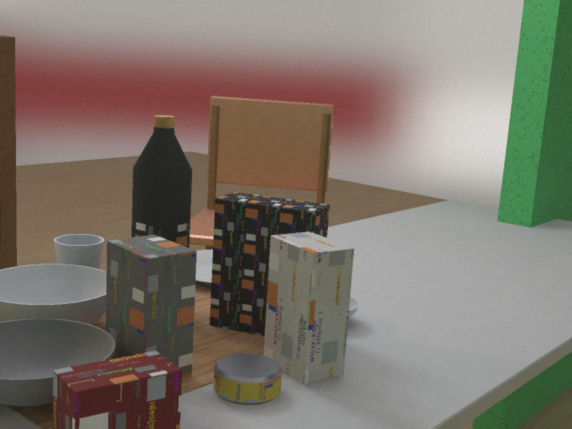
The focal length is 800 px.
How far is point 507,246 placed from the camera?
6.123ft

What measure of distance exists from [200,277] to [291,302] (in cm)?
43.9

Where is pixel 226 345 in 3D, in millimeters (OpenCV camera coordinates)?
(-85, 187, 1140)

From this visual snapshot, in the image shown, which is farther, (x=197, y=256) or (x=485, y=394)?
(x=197, y=256)

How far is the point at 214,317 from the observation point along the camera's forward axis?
1208 mm

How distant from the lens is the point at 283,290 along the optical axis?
3.442ft

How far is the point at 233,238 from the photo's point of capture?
3.849ft

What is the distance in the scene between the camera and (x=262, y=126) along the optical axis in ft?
8.876

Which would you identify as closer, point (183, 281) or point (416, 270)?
point (183, 281)

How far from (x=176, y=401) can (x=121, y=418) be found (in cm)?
6.4

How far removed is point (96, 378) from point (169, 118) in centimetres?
45.8

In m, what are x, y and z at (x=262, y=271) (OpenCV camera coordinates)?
(-0.035, 0.083, 1.166)

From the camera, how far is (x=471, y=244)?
1.861 metres

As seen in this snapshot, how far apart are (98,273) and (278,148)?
1.555m

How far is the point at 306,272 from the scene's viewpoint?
1004mm

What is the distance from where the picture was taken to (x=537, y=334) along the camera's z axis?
1.276 meters
